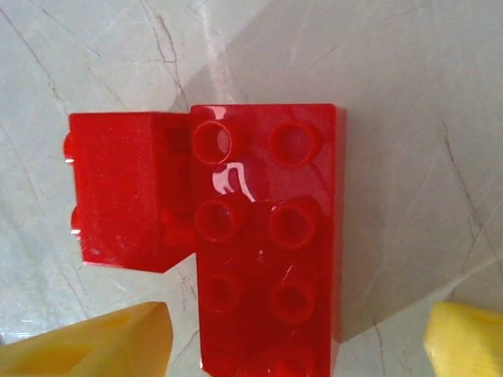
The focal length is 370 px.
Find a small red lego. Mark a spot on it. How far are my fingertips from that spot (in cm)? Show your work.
Where the fingertips would meet: at (301, 321), depth: about 9.3 cm
Small red lego: at (236, 185), depth: about 7.5 cm
Ahead = object depth - fingertip depth = 7.5 - 9.3 = -1.8 cm
Right of the fingertips: about -1.3 cm
Down from the fingertips: about -3.4 cm
Straight-line distance = sqrt(ahead^2 + right^2 + down^2) = sqrt((-1.8)^2 + (-1.3)^2 + (-3.4)^2) = 4.1 cm
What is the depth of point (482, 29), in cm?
7.9
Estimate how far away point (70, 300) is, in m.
0.120
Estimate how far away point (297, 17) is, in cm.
8.8
